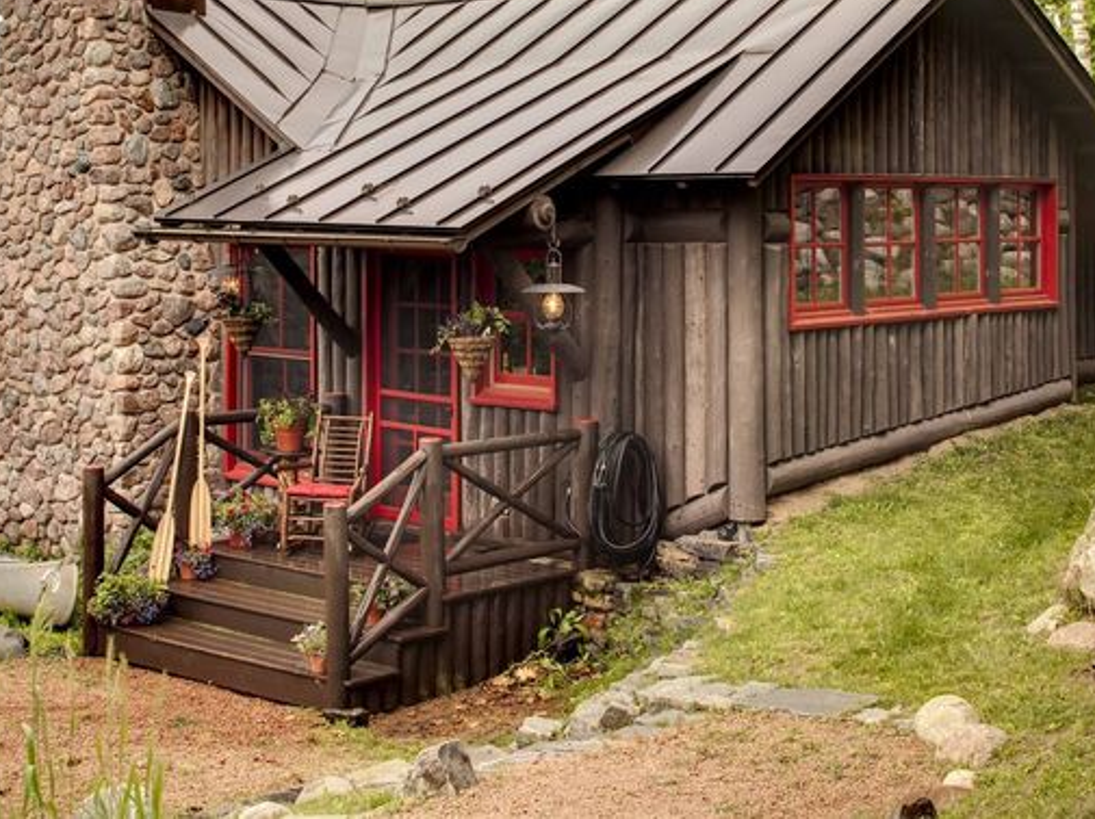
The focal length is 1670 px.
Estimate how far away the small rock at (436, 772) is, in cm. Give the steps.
Edges: (405, 779), (478, 779)
True size ≈ 33.6 cm
Size in pixels = 478 − 405 = 73 px
Depth = focal length × true size / size in pixels = 1670 × 33.6 / 73 = 768.7 cm
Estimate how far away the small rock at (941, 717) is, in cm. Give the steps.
Edges: (916, 736), (971, 704)
True size ≈ 29.6 cm
Size in pixels = √((971 − 916)² + (736 − 704)²) = 64 px
Depth = focal length × true size / size in pixels = 1670 × 29.6 / 64 = 772.4 cm
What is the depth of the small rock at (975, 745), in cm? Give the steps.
Edges: (937, 745), (1004, 745)
True size ≈ 29.6 cm
Size in pixels = 1004 − 937 = 67 px
Depth = focal length × true size / size in pixels = 1670 × 29.6 / 67 = 737.8 cm
